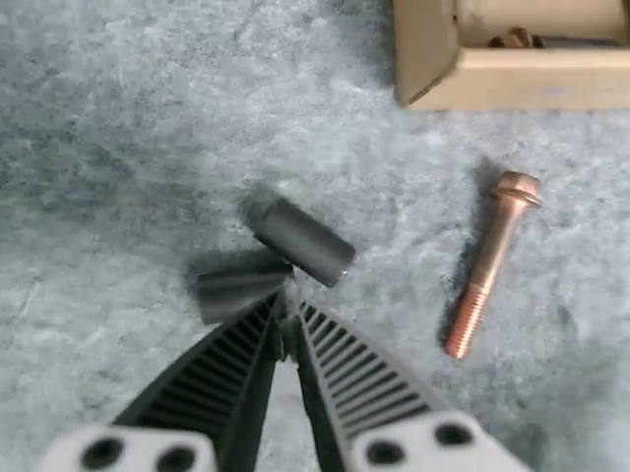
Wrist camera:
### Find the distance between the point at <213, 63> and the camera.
The depth is 0.162 m.

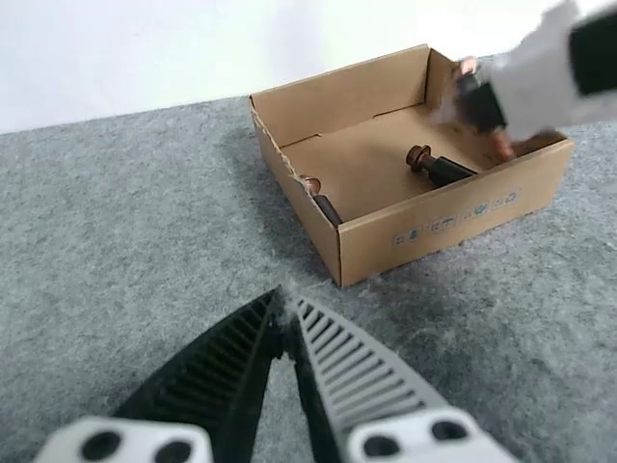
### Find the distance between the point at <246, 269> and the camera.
The depth is 0.263 m.

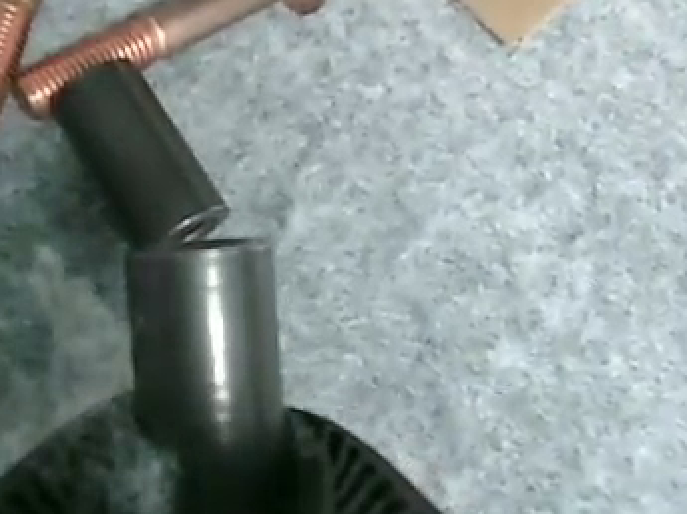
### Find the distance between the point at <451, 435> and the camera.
The depth is 0.173 m.

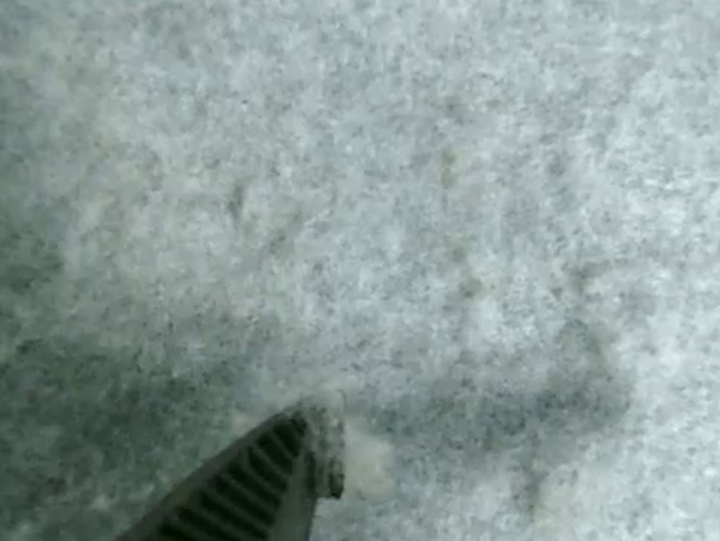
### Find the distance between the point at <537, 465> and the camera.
The depth is 0.135 m.

